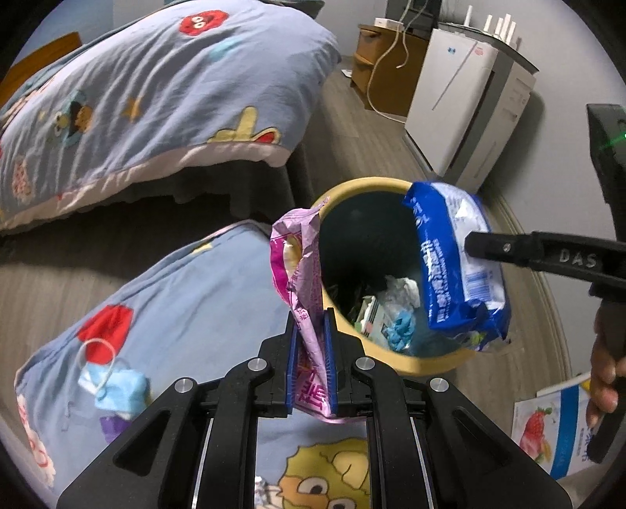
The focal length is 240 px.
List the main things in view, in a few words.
Bed, bin, pink wrapper, blue packet, cartoon-print fabric, face mask, wooden cabinet, white appliance, grippers
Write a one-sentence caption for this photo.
A gripper holds a crumpled pink wrapper near a yellow-rimmed bin in a bedroom.
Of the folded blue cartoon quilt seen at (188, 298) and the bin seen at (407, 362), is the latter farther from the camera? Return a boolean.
false
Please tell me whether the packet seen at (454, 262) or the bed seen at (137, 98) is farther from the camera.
the bed
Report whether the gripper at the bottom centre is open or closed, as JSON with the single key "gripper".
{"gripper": "closed"}
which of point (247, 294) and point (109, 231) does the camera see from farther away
point (109, 231)
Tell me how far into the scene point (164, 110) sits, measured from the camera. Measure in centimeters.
23.2 cm
